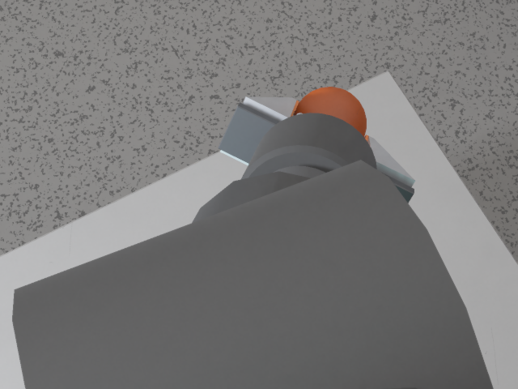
[request] What distance is there between the surface at <452, 19> and the surface at <398, 180> in centimeters? Leave out the unit.
[reply] 120.5
[request] distance camera the surface at <416, 206>
Answer in centimeters. Leave out the unit.
[reply] 73.6
[request] The surface at <452, 19> vs the surface at <398, 180>: is the first one nearer the camera? Answer yes or no.
[reply] No
[request] Is the surface at <477, 369> nearer the camera than the surface at <261, 164>, or is it the reverse?
[reply] surface at <477, 369>
[request] The surface at <329, 128> or the surface at <389, 236>: which one is nearer the camera?
[reply] surface at <389, 236>
[request] what's the real distance the surface at <261, 164> to the surface at <416, 206>
Answer in centimeters. Leave out the unit.
[reply] 40.1
